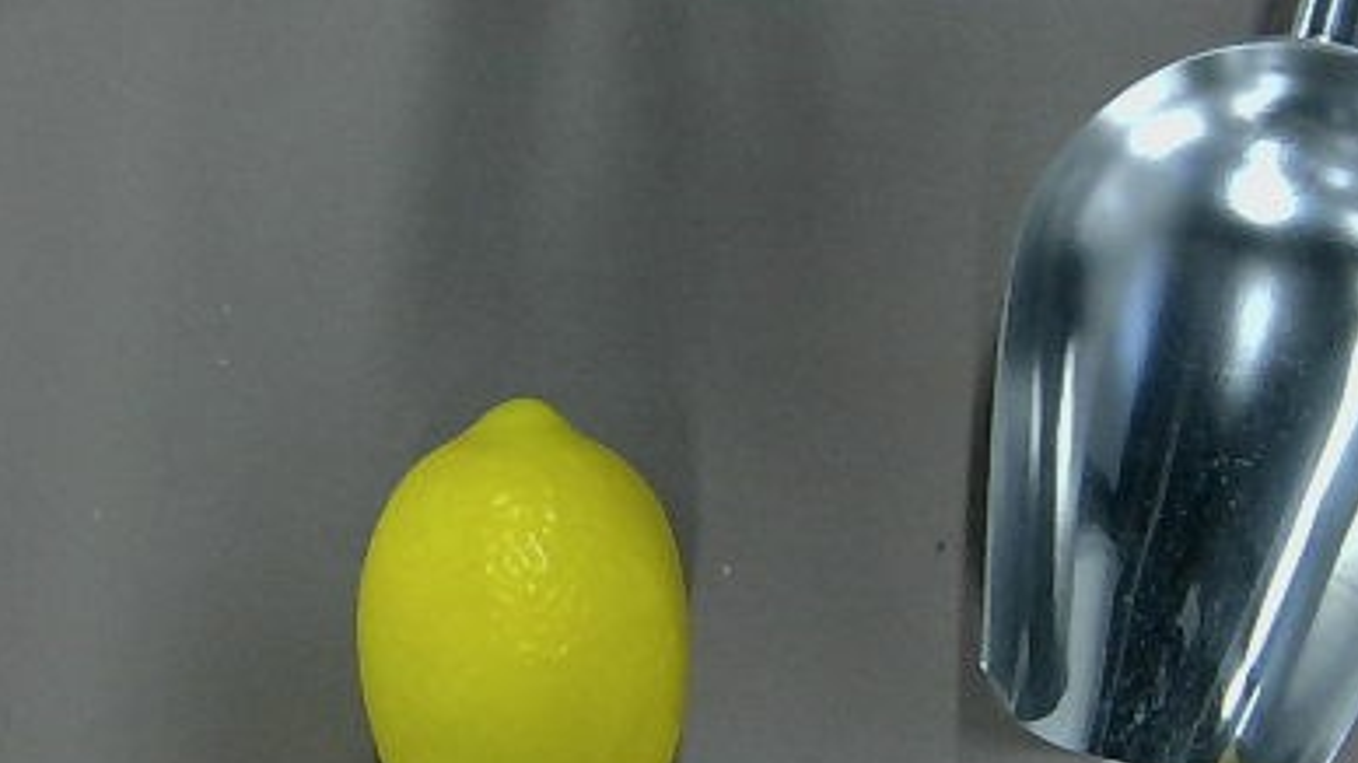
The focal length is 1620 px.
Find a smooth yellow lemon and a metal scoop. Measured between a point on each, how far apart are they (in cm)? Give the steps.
Smooth yellow lemon: pixel (523, 610), depth ≈ 28.9 cm
Metal scoop: pixel (1279, 278), depth ≈ 31.9 cm
Difference across the image ≈ 16.0 cm
Depth difference = 31.9 - 28.9 = 3.0 cm
Total distance = sqrt(difference across the image^2 + depth difference^2) = sqrt(16.0^2 + 3.0^2) = 16.3 cm
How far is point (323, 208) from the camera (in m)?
0.369
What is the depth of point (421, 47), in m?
0.373
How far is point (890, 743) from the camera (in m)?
0.342
